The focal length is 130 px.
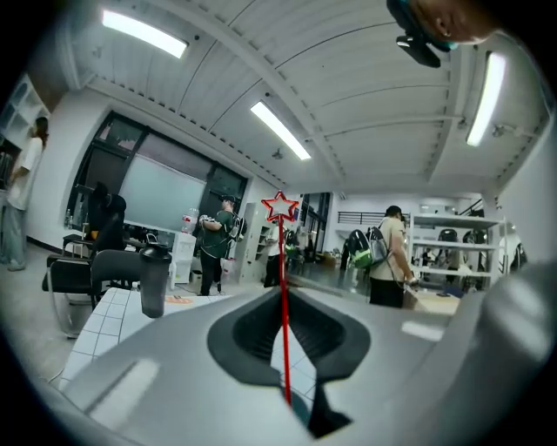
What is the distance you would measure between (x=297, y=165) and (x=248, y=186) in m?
1.363

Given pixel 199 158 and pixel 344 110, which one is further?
pixel 199 158

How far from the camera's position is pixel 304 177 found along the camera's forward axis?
3.474m

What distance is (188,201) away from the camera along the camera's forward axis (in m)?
2.463

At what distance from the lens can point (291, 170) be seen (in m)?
3.265

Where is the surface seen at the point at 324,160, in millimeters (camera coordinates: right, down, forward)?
(903, -1341, 2594)

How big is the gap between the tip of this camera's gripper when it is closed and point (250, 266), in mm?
2986

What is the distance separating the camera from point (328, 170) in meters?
2.898

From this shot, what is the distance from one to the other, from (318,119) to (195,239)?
2.779 metres

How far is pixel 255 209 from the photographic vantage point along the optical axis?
113.88 inches

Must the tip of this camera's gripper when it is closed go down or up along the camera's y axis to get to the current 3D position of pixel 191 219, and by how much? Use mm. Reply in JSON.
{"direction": "up", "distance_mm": 124}

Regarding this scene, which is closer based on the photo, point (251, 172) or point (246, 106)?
point (246, 106)

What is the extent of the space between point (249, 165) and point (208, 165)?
98.8cm

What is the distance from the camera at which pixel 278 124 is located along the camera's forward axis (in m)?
1.480

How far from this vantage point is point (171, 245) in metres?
2.217

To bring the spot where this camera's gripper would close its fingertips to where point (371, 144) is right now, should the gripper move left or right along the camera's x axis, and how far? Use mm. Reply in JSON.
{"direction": "right", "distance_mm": 1506}

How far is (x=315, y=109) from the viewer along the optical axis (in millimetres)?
1466

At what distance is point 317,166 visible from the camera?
2.875m

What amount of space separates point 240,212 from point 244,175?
1013 mm

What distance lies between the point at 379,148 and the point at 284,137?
1.675m

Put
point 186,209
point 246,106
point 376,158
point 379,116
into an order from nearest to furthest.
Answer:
point 379,116, point 246,106, point 376,158, point 186,209

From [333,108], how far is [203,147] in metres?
2.507

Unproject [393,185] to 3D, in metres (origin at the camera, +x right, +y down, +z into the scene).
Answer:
(2.497, -0.834, 2.364)

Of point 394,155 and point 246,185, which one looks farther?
point 246,185

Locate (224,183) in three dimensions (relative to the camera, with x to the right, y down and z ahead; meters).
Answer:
(-1.439, -0.992, 3.041)

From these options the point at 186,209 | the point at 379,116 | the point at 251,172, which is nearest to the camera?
the point at 379,116

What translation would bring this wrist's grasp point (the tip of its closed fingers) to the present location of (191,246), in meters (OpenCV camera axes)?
(-1.563, 0.338, 1.863)
